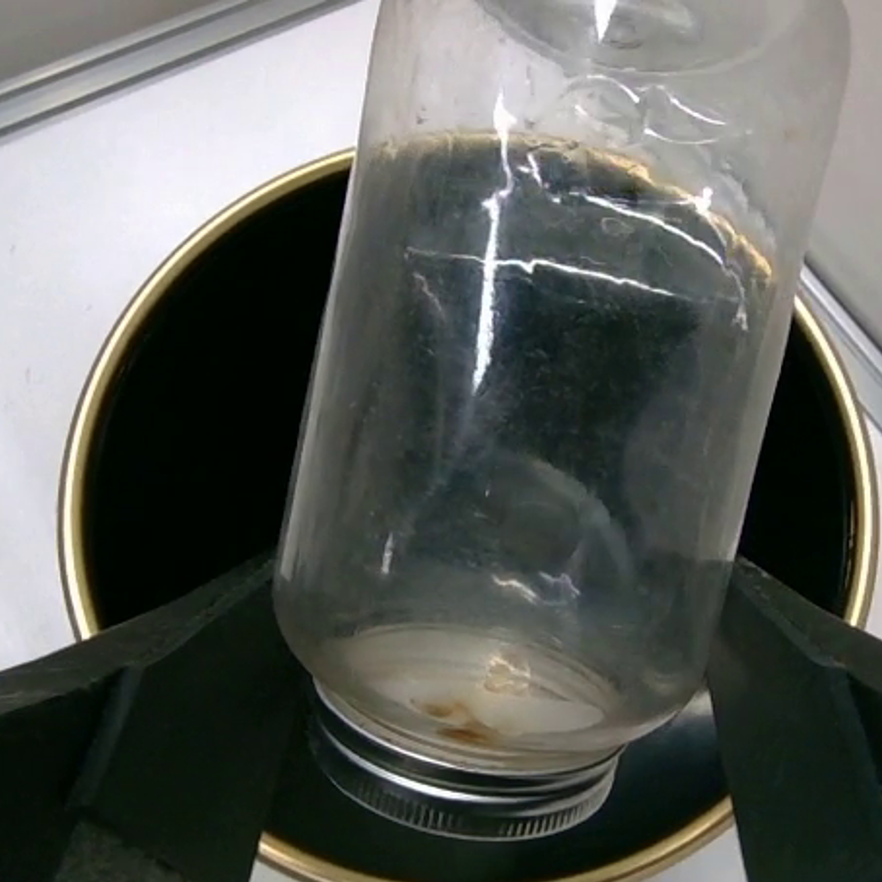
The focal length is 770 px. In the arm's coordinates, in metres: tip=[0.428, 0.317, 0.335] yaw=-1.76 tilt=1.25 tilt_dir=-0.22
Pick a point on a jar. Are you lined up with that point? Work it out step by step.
Jar: at (537, 368)
Spot straight below the gripper: (504, 558)
Error right in the image ~ 0.002 m
Error up in the image ~ 0.018 m
Image right, in the arm's axes = (cos(yaw), sin(yaw)) = (cos(-1.76), sin(-1.76)) = (-0.188, -0.982)
Image up, in the arm's axes = (-sin(yaw), cos(yaw)) = (0.982, -0.188)
Move = error right * image right + error up * image up = 0.002 * (-0.188, -0.982) + 0.018 * (0.982, -0.188) = (0.017, -0.005) m
New position = tip + move = (0.428, 0.317) + (0.017, -0.005) = (0.445, 0.312) m
Length of the move = sqrt(0.017**2 + (-0.005)**2) = 0.018 m
Lined up (within 0.02 m)? 0.018 < 0.02, so yes
